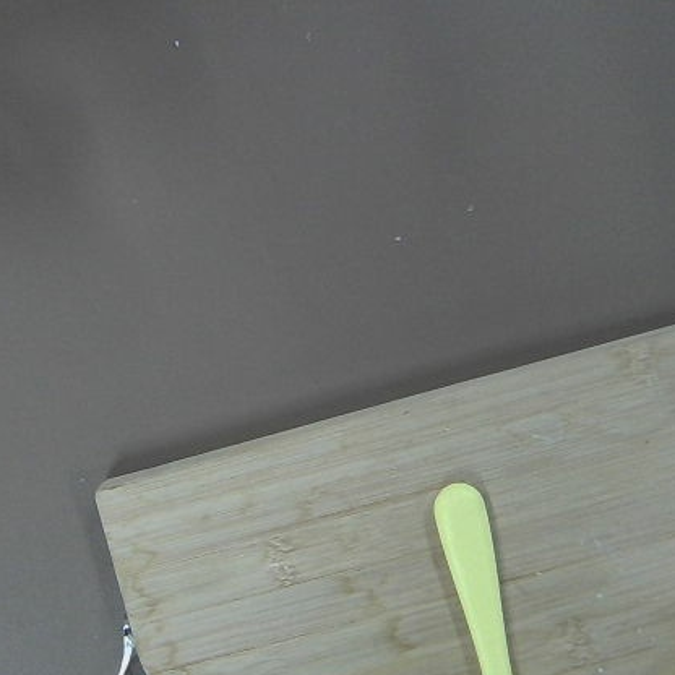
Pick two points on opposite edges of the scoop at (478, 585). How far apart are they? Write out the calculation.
Actual size ≈ 1.7 cm
Endpoints: (458, 591), (497, 581)
Size in pixels = √((497 − 458)² + (591 − 581)²) = 40 px
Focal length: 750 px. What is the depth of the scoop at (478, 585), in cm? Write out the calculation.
Depth = focal length × actual size ÷ size in pixels = 750 × 1.7 ÷ 40 = 31.9 cm
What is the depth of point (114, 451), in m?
0.345
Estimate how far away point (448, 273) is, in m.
0.344
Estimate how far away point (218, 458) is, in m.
0.329
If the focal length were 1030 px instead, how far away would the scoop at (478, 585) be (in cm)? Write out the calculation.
Depth = focal length × actual size ÷ size in pixels = 1030 × 1.7 ÷ 40 = 43.8 cm
